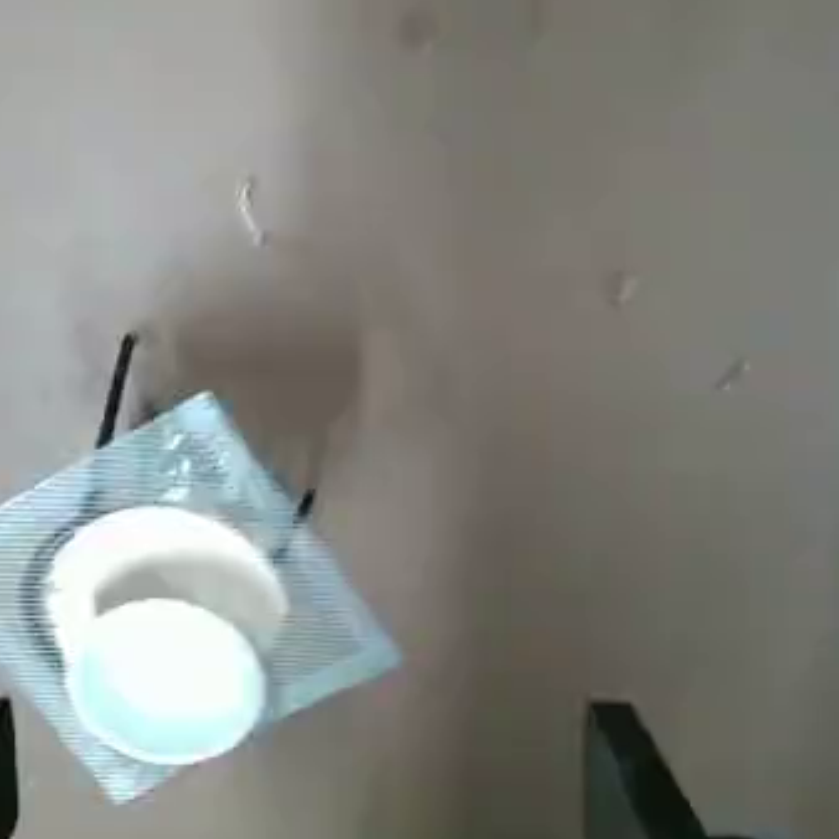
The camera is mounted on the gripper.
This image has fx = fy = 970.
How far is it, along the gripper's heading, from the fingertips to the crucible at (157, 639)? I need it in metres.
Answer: 0.166
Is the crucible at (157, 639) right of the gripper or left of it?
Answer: left
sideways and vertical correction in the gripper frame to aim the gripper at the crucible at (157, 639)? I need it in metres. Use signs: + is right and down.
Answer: [-0.063, 0.051]
